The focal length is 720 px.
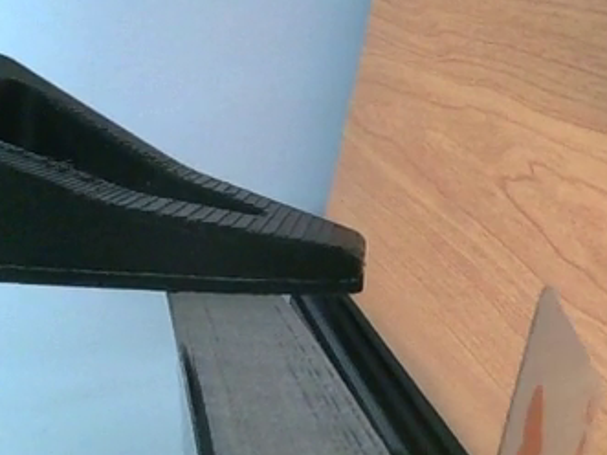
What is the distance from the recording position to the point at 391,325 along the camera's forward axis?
0.400m

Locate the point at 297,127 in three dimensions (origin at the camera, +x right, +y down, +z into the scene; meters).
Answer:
(-0.003, -0.071, 0.531)

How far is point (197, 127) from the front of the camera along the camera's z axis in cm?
51.5

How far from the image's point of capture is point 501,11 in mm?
325

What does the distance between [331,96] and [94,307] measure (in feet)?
0.769

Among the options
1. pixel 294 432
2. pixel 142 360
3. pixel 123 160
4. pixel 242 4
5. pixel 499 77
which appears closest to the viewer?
pixel 294 432

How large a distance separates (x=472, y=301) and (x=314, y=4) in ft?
0.862

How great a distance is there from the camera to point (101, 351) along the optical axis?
0.564 metres

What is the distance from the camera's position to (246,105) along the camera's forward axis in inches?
20.34

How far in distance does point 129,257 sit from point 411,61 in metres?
0.340

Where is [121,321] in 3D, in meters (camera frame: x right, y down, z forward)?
(-0.138, 0.073, 0.560)

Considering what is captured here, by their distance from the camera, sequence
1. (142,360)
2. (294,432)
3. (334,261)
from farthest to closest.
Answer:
(142,360), (334,261), (294,432)

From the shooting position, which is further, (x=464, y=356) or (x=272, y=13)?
(x=272, y=13)

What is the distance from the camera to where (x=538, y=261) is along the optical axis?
28.2 centimetres

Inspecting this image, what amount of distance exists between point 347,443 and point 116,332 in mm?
525

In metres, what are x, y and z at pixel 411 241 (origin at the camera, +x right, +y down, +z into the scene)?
(0.059, 0.008, 0.387)

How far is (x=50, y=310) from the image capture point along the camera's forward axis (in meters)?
0.541

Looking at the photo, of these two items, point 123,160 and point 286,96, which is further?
point 286,96

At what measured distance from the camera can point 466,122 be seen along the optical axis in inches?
13.59

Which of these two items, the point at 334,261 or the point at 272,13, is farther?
the point at 272,13

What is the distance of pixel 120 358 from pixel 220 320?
0.510m

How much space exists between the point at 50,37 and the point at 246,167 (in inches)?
5.90

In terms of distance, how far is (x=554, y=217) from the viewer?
27.5 centimetres
